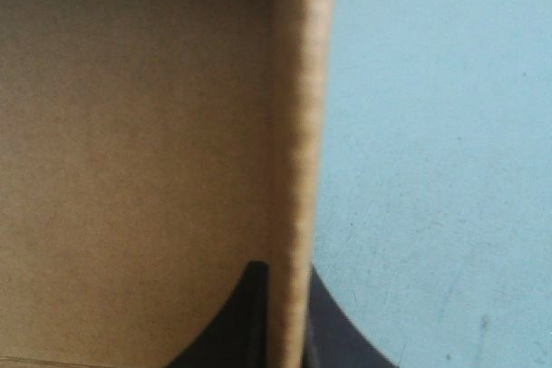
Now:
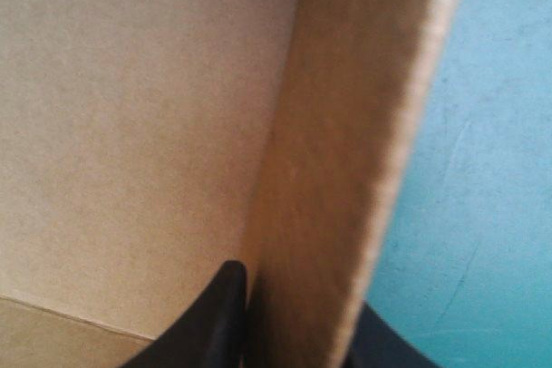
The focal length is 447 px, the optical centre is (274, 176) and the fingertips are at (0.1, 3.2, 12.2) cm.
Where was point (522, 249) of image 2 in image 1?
[429, 347]
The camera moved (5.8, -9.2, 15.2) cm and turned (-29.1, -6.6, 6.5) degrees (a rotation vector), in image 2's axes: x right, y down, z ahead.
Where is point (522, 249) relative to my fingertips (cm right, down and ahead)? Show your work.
Same point in image 1: (429, 347)
Lens distortion: small
Corrected for the turn = (429, 347) rotated by (29.1, 6.6, -6.5) degrees = (486, 93)
Shift in y = 93 - 249 = -156 px
Pixels from centre = 93 - 176 = -83 px
Depth = (focal length · move down - pixels from centre · move ahead) / shift = (447 · (-9.2) - (-83) · 15.2) / (-156) = (-4112.4 - (-1261.6)) / (-156) = -2850.8 / (-156) = 18.3 cm
Right of the camera ≈ 10.0 cm
Down from the camera ≈ 3.0 cm
From the fingertips = (right, down, depth) - fingertips = (10.0, 3.0, 18.3) - (0.1, 3.2, 12.2) = (9.9, -0.2, 6.1) cm
Between the fingers? no
